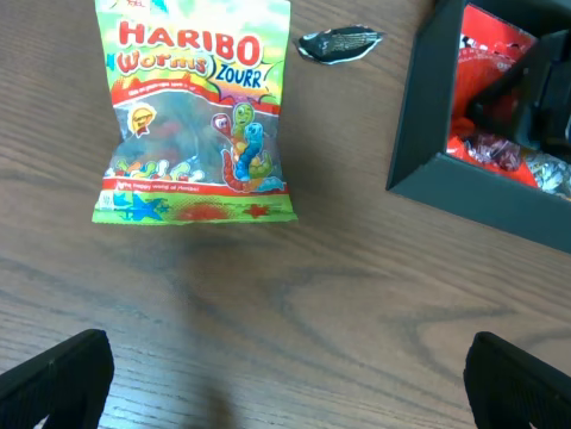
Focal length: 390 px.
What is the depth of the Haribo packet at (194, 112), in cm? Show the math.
Actual size ≈ 12.4 cm
Opposite edges: (115, 112), (278, 112)
Apparent size = 278 − 115 = 163 px
Distance from the camera = focal length × actual size / apparent size = 390 × 12.4 / 163 = 29.7 cm
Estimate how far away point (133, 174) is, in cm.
26.6
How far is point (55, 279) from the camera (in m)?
0.264
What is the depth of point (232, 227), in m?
0.300
